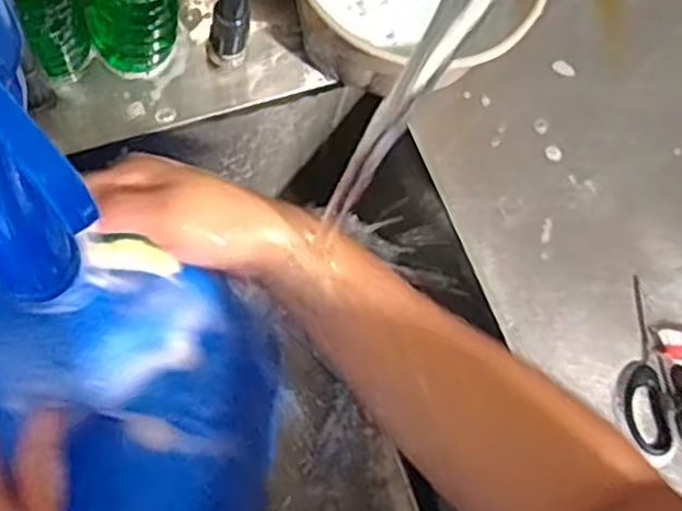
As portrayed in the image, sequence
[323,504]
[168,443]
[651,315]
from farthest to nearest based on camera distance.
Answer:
1. [323,504]
2. [651,315]
3. [168,443]

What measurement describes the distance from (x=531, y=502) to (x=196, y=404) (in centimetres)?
16.4

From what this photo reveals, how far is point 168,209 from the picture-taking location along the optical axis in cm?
36.6

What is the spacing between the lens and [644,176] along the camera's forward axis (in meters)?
0.593

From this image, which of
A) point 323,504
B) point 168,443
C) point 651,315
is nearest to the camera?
point 168,443

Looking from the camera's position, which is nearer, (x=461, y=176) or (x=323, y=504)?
(x=461, y=176)

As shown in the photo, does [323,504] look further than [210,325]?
Yes

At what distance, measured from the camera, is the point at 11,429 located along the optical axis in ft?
1.053

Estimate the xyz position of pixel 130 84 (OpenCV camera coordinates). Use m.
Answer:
(-0.157, -0.127, 0.535)

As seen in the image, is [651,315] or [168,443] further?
[651,315]

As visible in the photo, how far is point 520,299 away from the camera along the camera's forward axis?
1.795 feet

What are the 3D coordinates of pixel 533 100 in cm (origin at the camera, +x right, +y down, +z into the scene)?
(14.2, -12.1, 59.2)

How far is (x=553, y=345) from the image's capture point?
54.4 cm

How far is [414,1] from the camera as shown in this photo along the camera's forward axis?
52.1cm

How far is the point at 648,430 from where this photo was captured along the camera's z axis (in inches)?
21.33

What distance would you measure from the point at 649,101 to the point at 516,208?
5.84 inches

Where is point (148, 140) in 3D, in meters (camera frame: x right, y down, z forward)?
(-0.145, -0.086, 0.544)

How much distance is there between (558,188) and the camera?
1.888ft

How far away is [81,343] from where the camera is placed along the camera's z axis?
0.343 metres

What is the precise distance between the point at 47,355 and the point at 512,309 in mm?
321

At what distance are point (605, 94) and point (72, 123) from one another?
1.357 ft

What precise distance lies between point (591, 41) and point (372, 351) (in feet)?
1.175

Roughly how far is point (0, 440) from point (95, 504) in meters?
0.091
